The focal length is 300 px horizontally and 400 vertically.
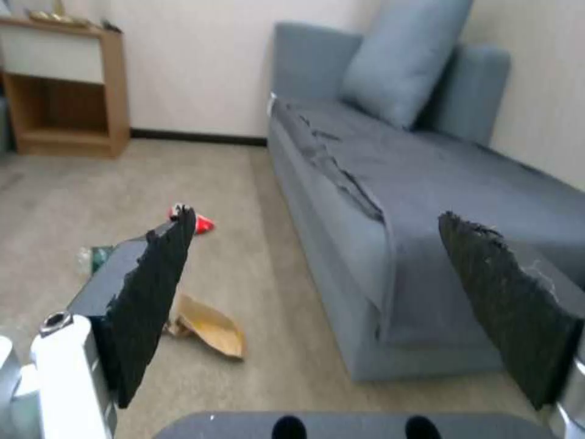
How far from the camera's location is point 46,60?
1283 mm

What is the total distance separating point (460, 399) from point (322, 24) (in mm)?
1664

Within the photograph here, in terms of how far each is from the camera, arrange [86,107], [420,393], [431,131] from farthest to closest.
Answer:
[86,107] > [431,131] > [420,393]

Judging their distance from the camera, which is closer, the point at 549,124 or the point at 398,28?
the point at 549,124

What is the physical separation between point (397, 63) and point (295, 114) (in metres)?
0.486

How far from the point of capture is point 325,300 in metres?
0.817

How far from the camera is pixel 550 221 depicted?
0.665 meters

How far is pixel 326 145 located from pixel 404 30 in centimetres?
73.1

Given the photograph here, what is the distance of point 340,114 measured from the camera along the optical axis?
130.5 cm

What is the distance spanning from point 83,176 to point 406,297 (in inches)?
54.04

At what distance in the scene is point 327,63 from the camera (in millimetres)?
1715

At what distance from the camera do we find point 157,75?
1.699 m

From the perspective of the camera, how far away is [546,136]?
100.7 cm

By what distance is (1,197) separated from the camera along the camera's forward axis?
106.9 centimetres

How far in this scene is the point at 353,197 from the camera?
0.631 m

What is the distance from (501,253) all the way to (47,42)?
1722 mm

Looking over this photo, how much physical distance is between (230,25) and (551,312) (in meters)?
1.893

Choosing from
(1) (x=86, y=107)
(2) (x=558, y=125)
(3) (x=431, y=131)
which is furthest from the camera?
(1) (x=86, y=107)

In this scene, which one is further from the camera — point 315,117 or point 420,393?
point 315,117

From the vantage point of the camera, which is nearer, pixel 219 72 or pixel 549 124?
pixel 549 124

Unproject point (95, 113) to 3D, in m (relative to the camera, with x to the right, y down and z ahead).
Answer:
(-1.107, -0.447, 1.645)

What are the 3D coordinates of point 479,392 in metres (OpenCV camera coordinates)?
(0.433, 0.302, 0.693)

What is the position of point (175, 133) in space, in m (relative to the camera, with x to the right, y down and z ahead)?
(-0.726, -0.401, 1.813)
